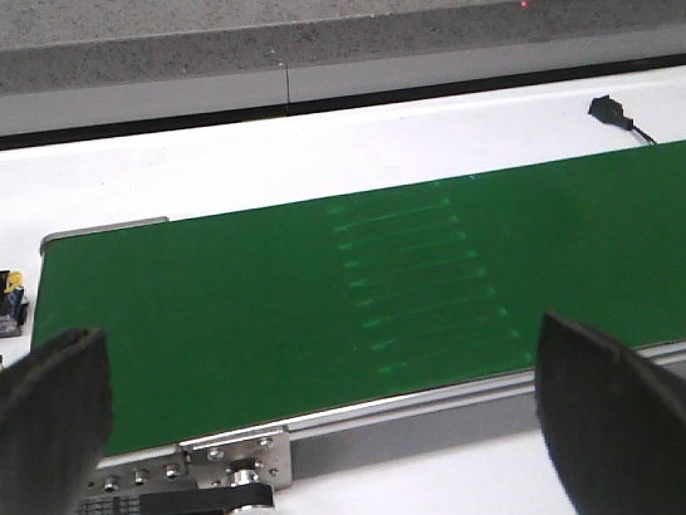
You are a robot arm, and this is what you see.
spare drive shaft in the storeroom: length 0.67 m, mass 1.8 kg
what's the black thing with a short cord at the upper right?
A plug or cable connector

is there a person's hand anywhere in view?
No, none visible.

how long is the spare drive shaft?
0.67 m

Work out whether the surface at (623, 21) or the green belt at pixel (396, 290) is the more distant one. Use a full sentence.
When the surface at (623, 21) and the green belt at pixel (396, 290) are compared by camera distance, the farther is the surface at (623, 21).

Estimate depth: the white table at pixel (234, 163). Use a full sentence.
The distance between the lens and the white table at pixel (234, 163) is 531 millimetres.

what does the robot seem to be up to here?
It seems to be holding its open gripper over an empty conveyor, perhaps waiting for something to pick.

